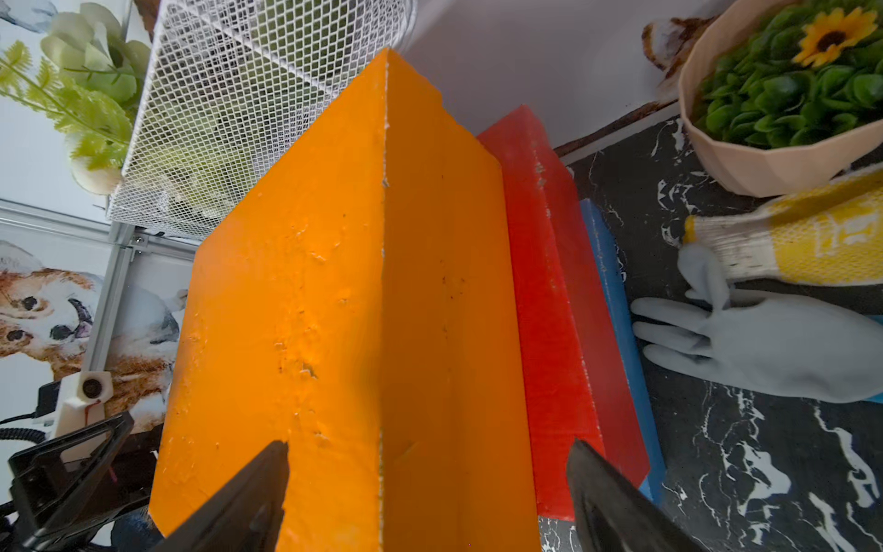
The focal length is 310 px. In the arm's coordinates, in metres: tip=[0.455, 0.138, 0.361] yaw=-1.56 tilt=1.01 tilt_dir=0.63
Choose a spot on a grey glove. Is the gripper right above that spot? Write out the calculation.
Grey glove: pixel (786, 346)
Spot straight below the gripper: (564, 423)
Error right in the picture ≈ 0.112 m
Error up in the picture ≈ 0.049 m
Picture right, in the arm's axes = (cos(yaw), sin(yaw)) = (cos(-1.56), sin(-1.56)) = (0.011, -1.000)
Picture up, in the arm's axes = (-sin(yaw), cos(yaw)) = (1.000, 0.011)
Move = error right × picture right + error up × picture up = 0.112 × (0.011, -1.000) + 0.049 × (1.000, 0.011) = (0.050, -0.111) m
Goal = tip + move = (0.455, 0.138) + (0.050, -0.111) = (0.505, 0.027) m
Distance to move = √(0.050² + (-0.111)²) = 0.122 m
Lined up (within 0.02 m)? 0.122 ≥ 0.02, so no
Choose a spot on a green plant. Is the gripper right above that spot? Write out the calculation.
Green plant: pixel (768, 102)
Spot straight below the gripper: (564, 423)
Error right in the picture ≈ 0.128 m
Error up in the picture ≈ 0.204 m
Picture right, in the arm's axes = (cos(yaw), sin(yaw)) = (cos(-1.56), sin(-1.56)) = (0.011, -1.000)
Picture up, in the arm's axes = (-sin(yaw), cos(yaw)) = (1.000, 0.011)
Move = error right × picture right + error up × picture up = 0.128 × (0.011, -1.000) + 0.204 × (1.000, 0.011) = (0.205, -0.126) m
Goal = tip + move = (0.455, 0.138) + (0.205, -0.126) = (0.660, 0.012) m
Distance to move = √(0.205² + (-0.126)²) = 0.241 m
Lined up (within 0.02 m)? 0.241 ≥ 0.02, so no
